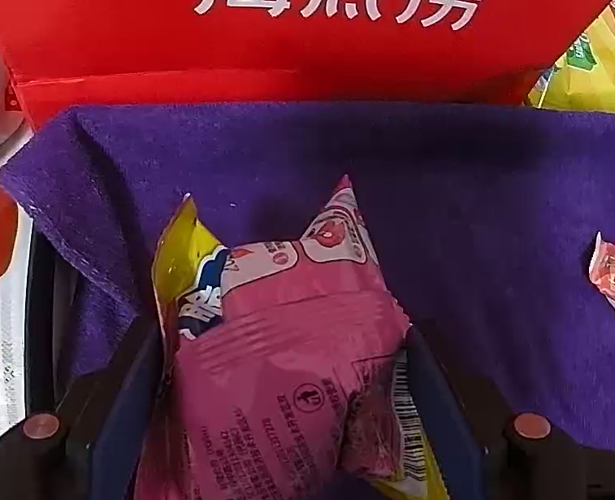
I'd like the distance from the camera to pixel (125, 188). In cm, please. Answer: It's roughly 17.7 centimeters from the lens.
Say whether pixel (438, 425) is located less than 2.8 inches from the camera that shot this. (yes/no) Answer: no
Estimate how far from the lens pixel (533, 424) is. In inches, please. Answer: 2.9 inches from the camera.
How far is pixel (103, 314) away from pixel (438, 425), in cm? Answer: Around 11.2 centimeters.
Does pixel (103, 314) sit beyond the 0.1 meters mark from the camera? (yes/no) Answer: yes
